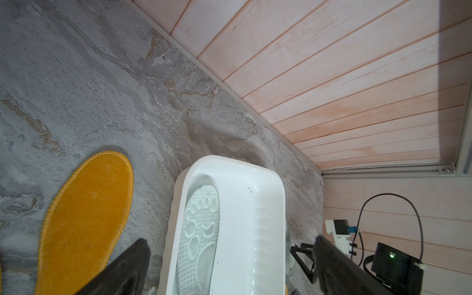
1. Advance the TCP 4 cm along its approach direction: would it remain short of the fuzzy yellow insole seen at (x=87, y=214)?
Yes
2. Does the fuzzy yellow insole seen at (x=87, y=214) sit on the left-hand side of the gripper in this picture?
Yes
